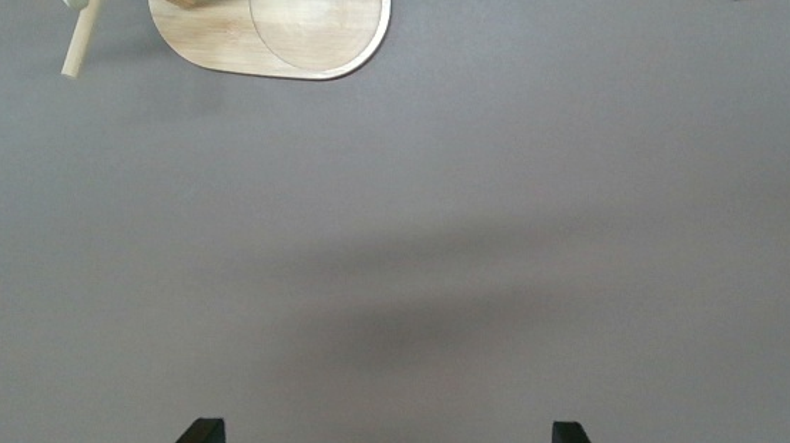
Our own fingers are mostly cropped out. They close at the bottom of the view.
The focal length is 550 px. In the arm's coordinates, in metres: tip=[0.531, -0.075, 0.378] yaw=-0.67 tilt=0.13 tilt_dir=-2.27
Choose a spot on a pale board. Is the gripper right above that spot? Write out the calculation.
Pale board: pixel (295, 2)
Where the gripper would land: (415, 203)
Offset right in the image ≈ -0.103 m
Offset up in the image ≈ 0.188 m
Image right, in the arm's axes = (cos(yaw), sin(yaw)) = (cos(-0.67), sin(-0.67)) = (0.784, -0.621)
Image up, in the arm's axes = (-sin(yaw), cos(yaw)) = (0.621, 0.784)
Move = offset right × image right + offset up × image up = -0.103 × (0.784, -0.621) + 0.188 × (0.621, 0.784) = (0.036, 0.211) m
Target = tip + move = (0.531, -0.075) + (0.036, 0.211) = (0.567, 0.136) m
Distance to move = √(0.036² + 0.211²) = 0.214 m
Lined up (within 0.02 m)? 0.214 ≥ 0.02, so no
